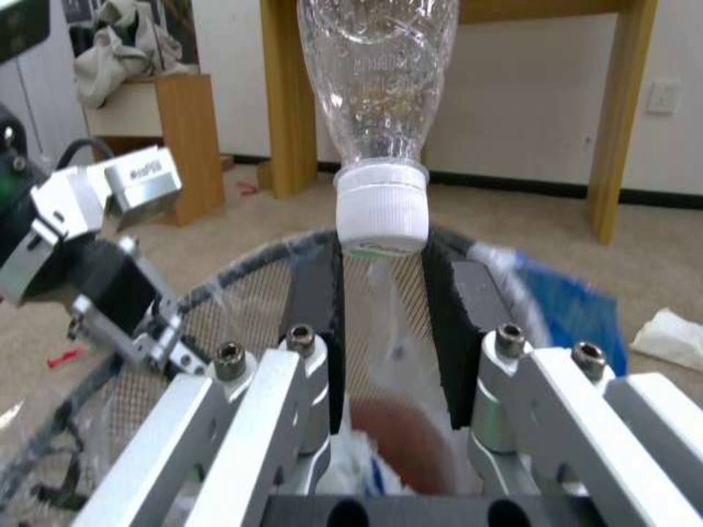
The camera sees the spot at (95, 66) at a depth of 4.3ft.
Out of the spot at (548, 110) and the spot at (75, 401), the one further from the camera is the spot at (548, 110).
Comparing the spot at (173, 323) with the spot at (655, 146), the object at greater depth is the spot at (655, 146).
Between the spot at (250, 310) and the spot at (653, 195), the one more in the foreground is the spot at (250, 310).
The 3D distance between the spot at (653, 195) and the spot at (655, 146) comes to 0.5ft.
